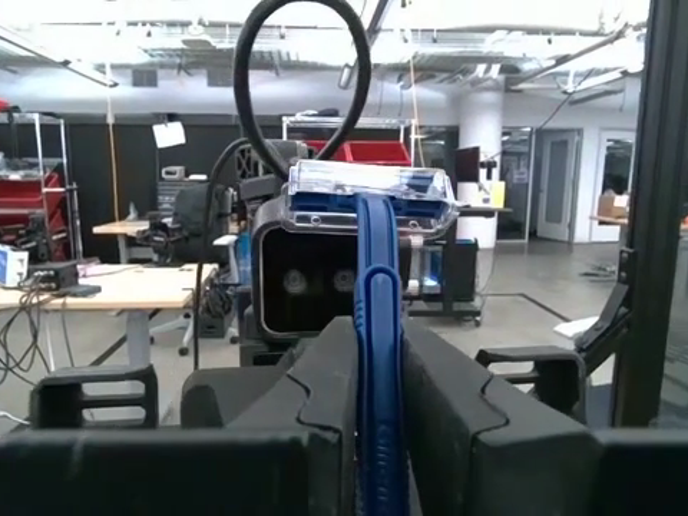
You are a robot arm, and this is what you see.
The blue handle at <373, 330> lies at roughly 0.097 m from the camera.
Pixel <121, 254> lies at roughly 3.741 m from the camera.
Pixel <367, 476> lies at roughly 0.088 m from the camera.
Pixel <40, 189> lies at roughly 3.867 m from the camera.
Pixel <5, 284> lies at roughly 1.729 m from the camera.
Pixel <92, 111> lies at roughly 4.451 m from the camera.
